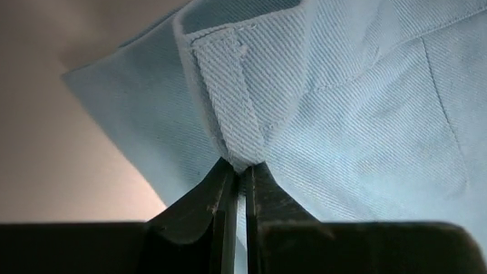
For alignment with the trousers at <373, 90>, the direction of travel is right.
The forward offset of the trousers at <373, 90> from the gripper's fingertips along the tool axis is 5 centimetres.
